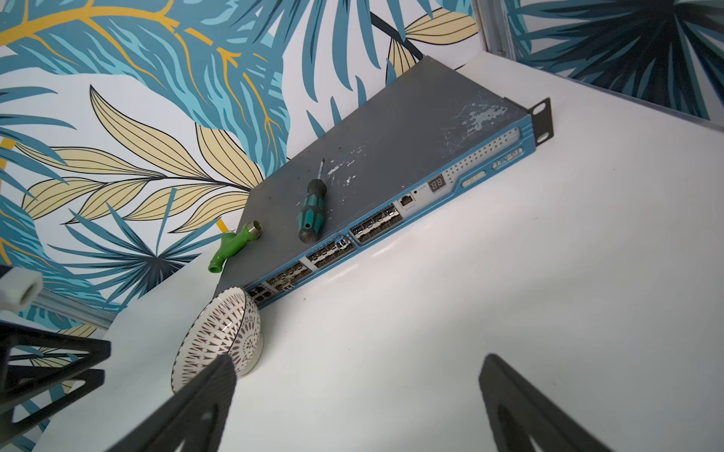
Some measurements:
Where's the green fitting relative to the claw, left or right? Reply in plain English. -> From the hand's current position, the green fitting is to the left.
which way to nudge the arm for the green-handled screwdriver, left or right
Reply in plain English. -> Measured against the claw, the green-handled screwdriver lies left.
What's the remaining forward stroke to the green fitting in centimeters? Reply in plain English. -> Along the gripper's pointing direction, the green fitting lies ahead of the fingertips by 28 centimetres.
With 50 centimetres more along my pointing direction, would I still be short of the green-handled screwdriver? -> No.
